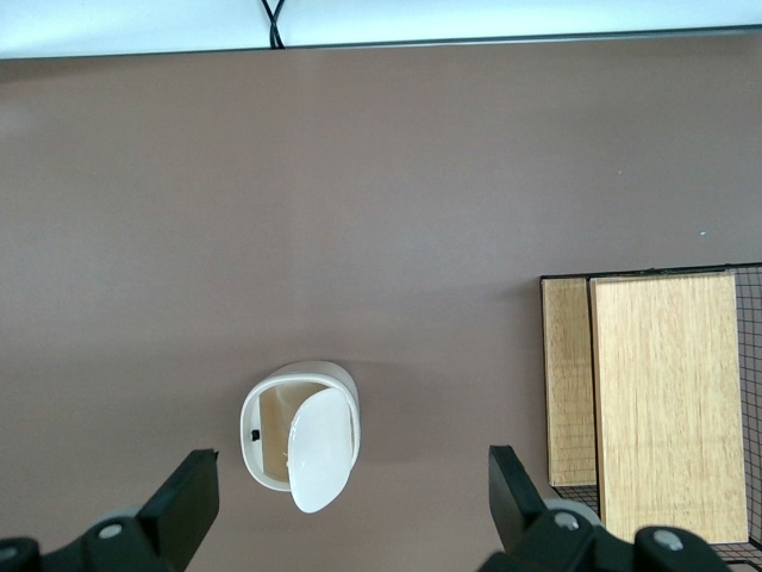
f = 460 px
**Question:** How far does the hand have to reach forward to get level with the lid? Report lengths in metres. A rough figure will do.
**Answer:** 0.33 meters

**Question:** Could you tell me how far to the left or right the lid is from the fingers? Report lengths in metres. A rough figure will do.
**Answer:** Left 0.06 meters

